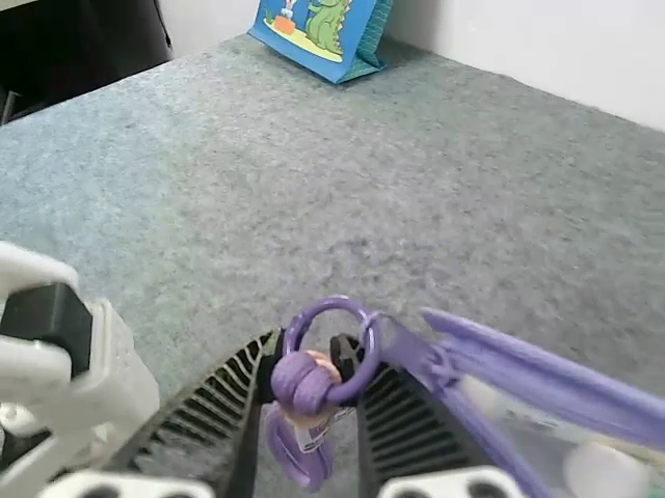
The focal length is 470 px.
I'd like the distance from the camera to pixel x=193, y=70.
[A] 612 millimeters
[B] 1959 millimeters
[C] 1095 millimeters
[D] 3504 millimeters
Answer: [A] 612 millimeters
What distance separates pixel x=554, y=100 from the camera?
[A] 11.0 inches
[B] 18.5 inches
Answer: [B] 18.5 inches
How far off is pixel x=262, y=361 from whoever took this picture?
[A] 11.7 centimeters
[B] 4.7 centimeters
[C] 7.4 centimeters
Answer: [A] 11.7 centimeters
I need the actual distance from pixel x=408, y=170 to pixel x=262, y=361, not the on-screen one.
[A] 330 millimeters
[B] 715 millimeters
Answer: [A] 330 millimeters
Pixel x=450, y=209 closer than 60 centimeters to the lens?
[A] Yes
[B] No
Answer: [A] Yes
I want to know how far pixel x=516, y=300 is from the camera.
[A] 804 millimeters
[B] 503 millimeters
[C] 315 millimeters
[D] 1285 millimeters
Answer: [C] 315 millimeters
